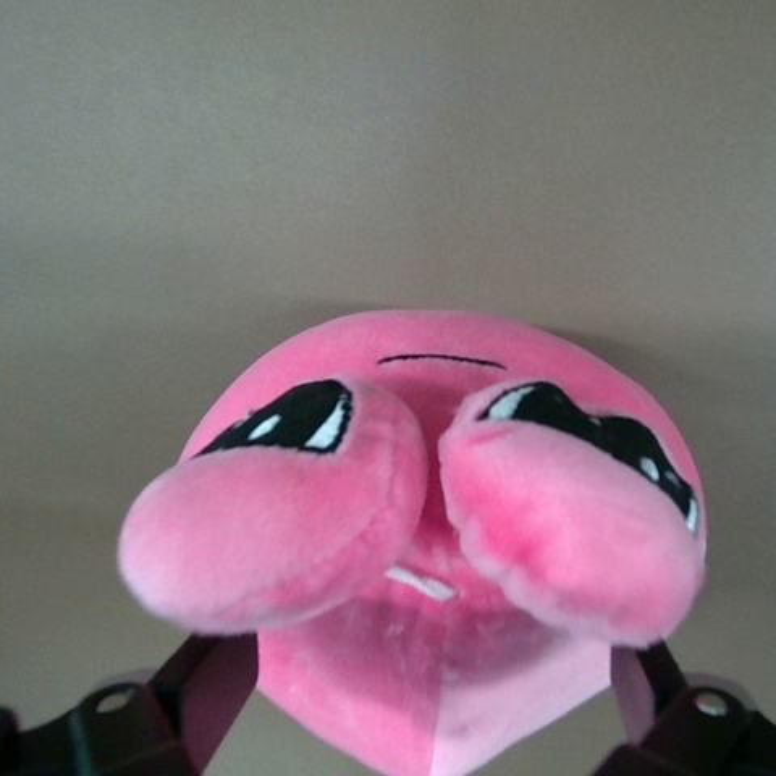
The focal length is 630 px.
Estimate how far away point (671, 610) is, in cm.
10.4
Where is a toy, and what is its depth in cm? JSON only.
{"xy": [443, 574], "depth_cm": 15.2}
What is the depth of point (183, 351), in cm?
24.3
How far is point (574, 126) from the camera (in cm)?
21.8
